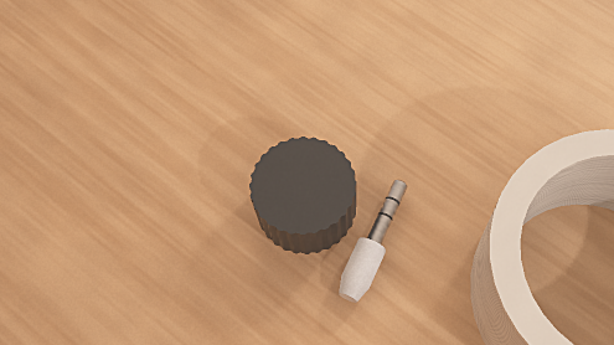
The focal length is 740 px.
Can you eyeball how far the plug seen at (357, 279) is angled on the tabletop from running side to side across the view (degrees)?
64 degrees
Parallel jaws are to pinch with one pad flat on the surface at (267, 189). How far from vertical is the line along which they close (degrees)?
0 degrees
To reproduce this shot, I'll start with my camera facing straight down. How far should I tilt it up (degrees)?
25 degrees
